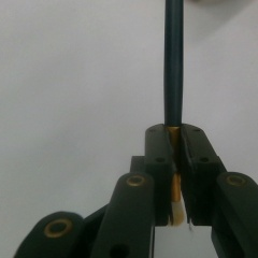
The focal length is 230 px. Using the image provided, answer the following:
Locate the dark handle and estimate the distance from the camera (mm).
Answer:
[172,59], 79 mm

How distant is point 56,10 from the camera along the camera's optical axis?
0.632ft

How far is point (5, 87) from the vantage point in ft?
0.563

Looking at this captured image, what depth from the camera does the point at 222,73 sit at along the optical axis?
0.613ft

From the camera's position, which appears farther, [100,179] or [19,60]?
[19,60]

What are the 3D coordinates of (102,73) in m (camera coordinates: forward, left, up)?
(0.180, 0.019, 0.042)

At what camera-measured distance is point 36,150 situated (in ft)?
0.526

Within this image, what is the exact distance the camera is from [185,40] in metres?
0.194

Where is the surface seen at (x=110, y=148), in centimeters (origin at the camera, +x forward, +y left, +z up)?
(16.4, 1.2, -1.4)

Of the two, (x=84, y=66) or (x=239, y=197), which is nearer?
(x=239, y=197)

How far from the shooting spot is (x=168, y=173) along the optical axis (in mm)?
73

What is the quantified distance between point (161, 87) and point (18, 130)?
0.106m

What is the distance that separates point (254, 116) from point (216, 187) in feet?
0.441

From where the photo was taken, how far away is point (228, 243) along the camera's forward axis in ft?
0.205

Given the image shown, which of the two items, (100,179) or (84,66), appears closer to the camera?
(100,179)

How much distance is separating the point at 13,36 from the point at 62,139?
0.090 metres

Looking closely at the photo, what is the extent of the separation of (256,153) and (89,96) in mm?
132

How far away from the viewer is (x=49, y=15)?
19.1 cm
